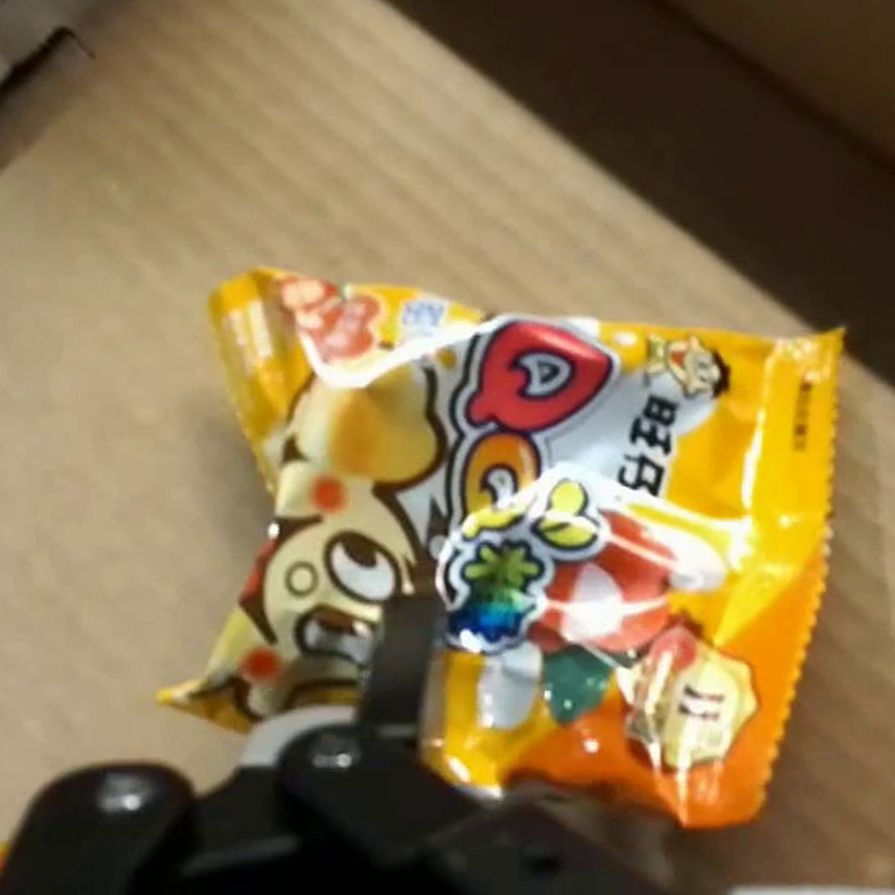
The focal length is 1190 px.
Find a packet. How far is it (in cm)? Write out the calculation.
Position in the image: (563, 471)
Edge pixels: (274, 518), (821, 586)
Apparent span = √((821 - 274)² + (586 - 518)²) = 551 px
Physical span ≈ 8.4 cm
Depth = focal length · physical span / apparent span = 1190 · 8.4 / 551 = 18.1 cm
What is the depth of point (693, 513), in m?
0.18
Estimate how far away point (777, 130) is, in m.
0.22
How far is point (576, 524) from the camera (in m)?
0.18
